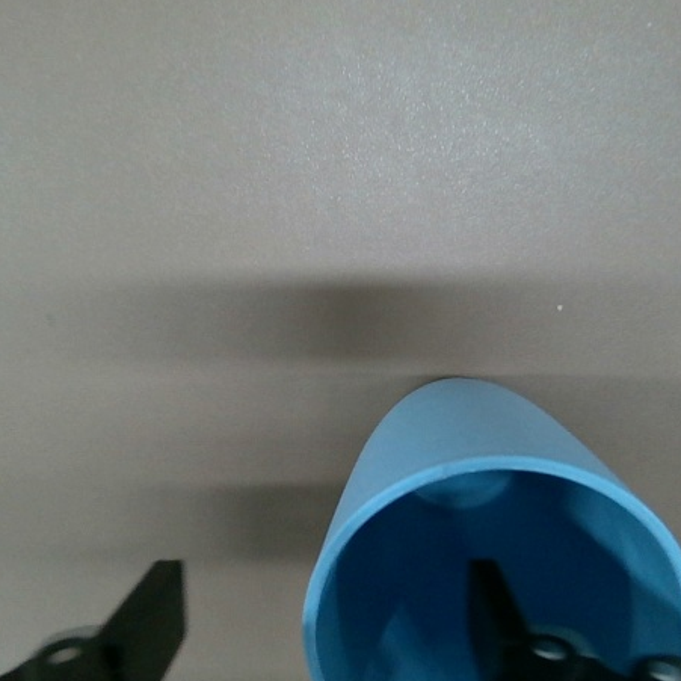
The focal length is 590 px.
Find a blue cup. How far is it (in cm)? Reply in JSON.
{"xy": [618, 583], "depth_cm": 14.7}
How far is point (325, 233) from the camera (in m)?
0.200
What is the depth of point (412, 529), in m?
0.212
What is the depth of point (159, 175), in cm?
19.9
